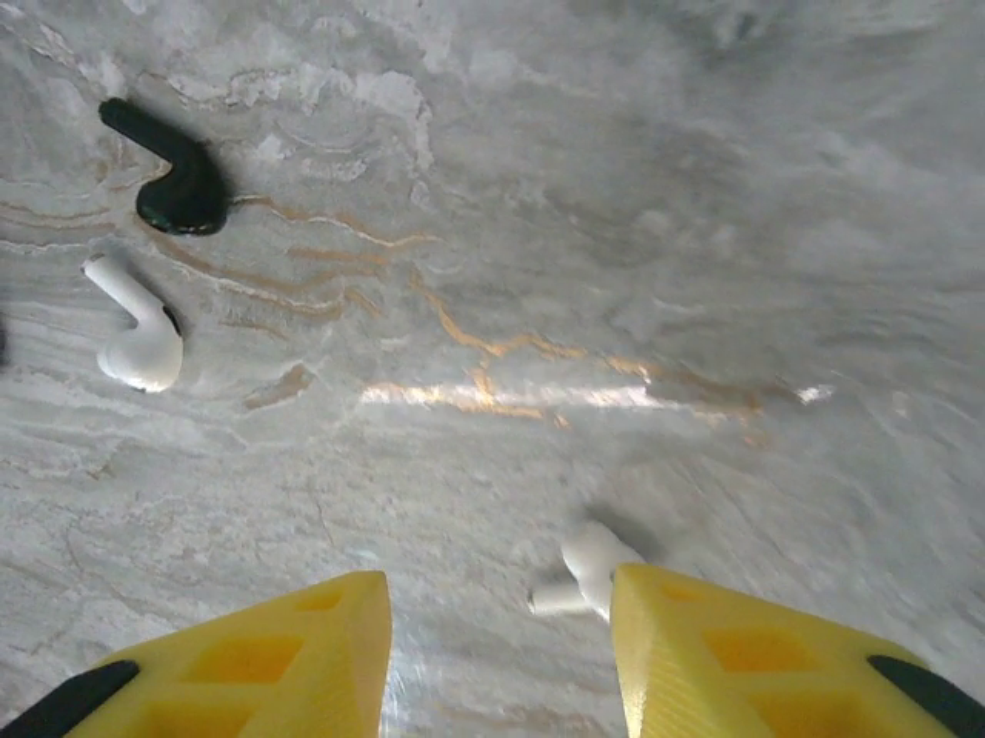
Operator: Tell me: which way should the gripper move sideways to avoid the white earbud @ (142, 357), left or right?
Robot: right
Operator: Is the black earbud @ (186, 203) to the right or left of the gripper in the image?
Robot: left
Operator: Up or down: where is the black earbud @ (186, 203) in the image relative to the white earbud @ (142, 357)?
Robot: up
